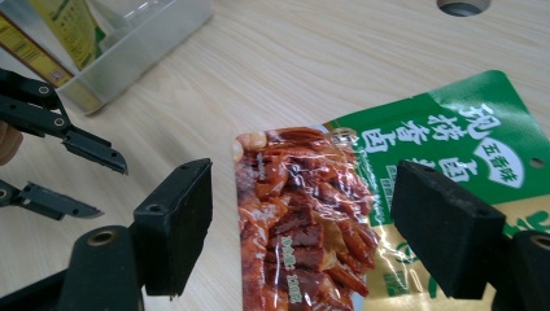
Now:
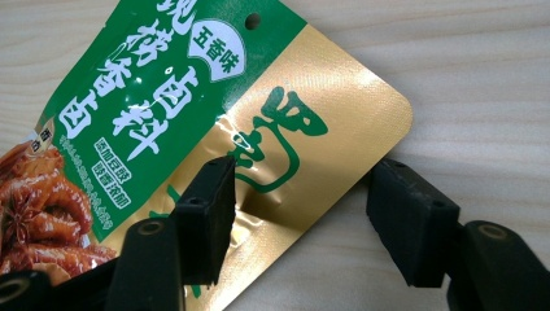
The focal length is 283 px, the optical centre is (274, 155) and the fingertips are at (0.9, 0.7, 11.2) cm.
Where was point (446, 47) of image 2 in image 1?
out of view
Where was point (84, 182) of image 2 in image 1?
[372, 184]
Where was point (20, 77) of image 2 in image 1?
[318, 84]
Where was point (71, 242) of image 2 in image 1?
[350, 214]
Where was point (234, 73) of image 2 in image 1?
[510, 184]
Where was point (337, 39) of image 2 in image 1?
out of view
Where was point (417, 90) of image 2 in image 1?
out of view
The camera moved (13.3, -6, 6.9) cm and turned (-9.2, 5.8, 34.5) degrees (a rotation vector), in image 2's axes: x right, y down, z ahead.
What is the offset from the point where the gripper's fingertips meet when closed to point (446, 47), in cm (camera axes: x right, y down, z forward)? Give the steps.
Same point in image 1: out of view, so can't triangulate
Depth ~ 10.7 cm
Right of the camera ~ 6.6 cm
Down from the camera ~ -4.2 cm
Offset = (right, down, depth) - fingertips = (6.6, -4.2, 10.7) - (0.9, 0.7, 11.2) = (5.7, -4.9, -0.5) cm
Would the fingertips close on that exact spot? no
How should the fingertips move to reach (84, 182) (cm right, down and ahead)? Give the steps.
Same point in image 1: (372, 184)
Lens distortion: small
With the camera's turn undone = (372, 184) rotated by (9.2, -5.8, -34.5) degrees = (329, 90)
Parallax in x = 329 - 84 = 245 px
Pixels from centre = 329 - 274 = 55 px
Depth = (focal length * move right - pixels from centre * move ahead) / parallax = (283 * 13.3 - 55 * 6.9) / 245 = (3763.9 - 379.5) / 245 = 3384.4 / 245 = 13.8 cm
Right of the camera = (x - centre x) * depth / focal length = (84 - 274) * 13.8 / 283 = -9.3 cm
Down from the camera = (y - centre y) * depth / focal length = (182 - 155) * 13.8 / 283 = 1.3 cm
Offset = (right, down, depth) - fingertips = (-9.3, 1.3, 13.8) - (0.9, 0.7, 11.2) = (-10.2, 0.6, 2.6) cm
Would the fingertips close on that exact spot? no
